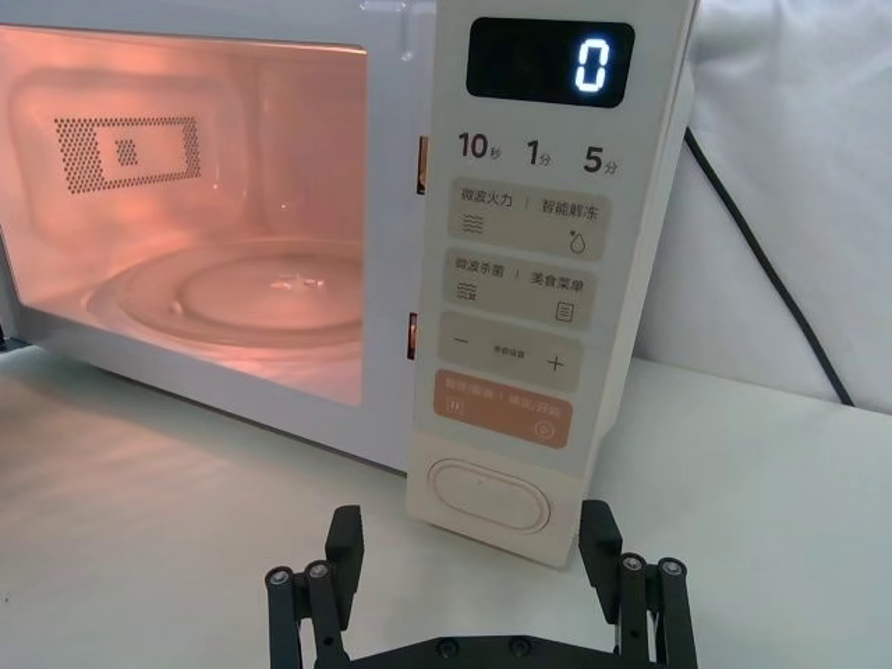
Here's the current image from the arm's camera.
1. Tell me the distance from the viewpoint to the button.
0.252 m
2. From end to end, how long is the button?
0.058 m
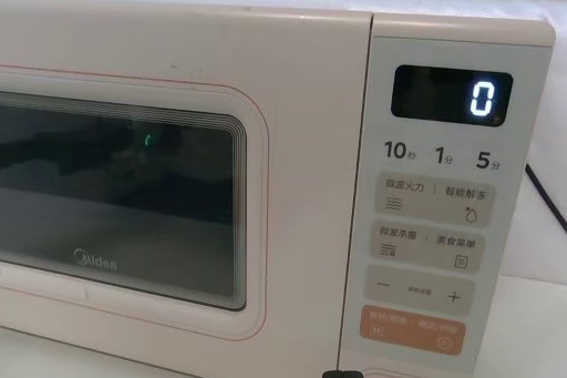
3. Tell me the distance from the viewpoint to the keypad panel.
0.222 m
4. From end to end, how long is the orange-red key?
0.060 m
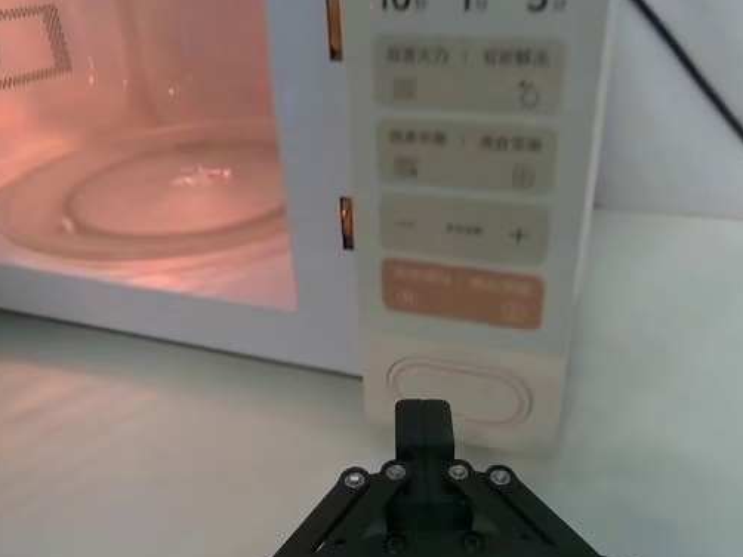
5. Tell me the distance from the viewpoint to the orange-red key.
0.215 m
